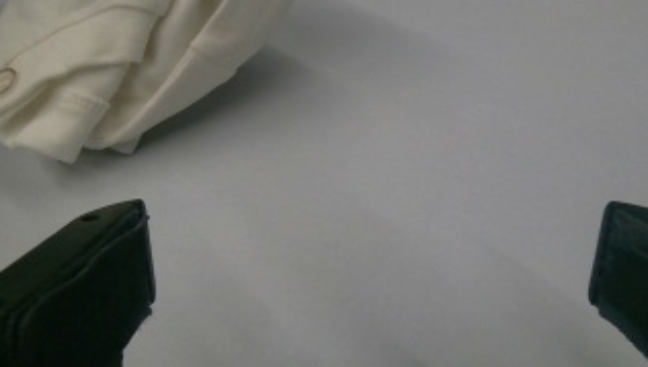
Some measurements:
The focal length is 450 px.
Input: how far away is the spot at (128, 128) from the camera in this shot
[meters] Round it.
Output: 0.18 meters
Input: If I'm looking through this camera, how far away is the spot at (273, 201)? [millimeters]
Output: 163 millimeters
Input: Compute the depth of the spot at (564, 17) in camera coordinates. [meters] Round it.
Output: 0.25 meters
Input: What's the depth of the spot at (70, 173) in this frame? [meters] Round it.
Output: 0.18 meters
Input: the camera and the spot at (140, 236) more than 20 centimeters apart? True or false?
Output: false
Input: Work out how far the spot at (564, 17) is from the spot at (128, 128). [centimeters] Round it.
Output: 24 centimeters
